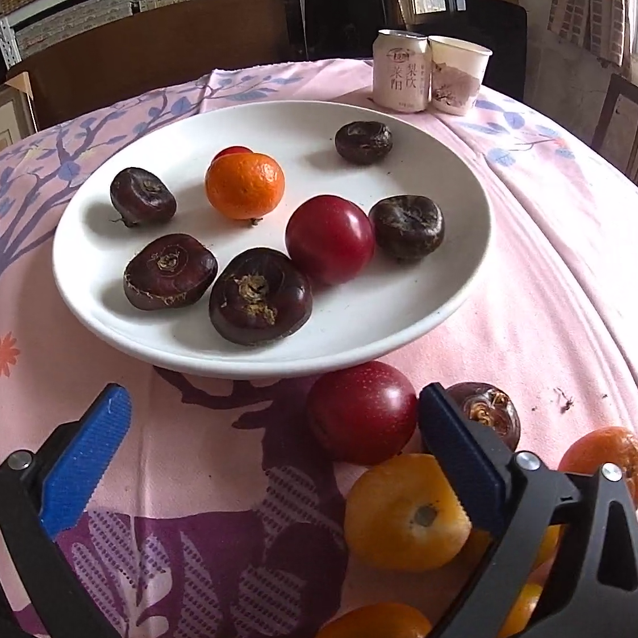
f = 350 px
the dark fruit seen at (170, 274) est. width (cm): 4
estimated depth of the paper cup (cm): 26
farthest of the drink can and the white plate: drink can
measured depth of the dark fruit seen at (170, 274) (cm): 15
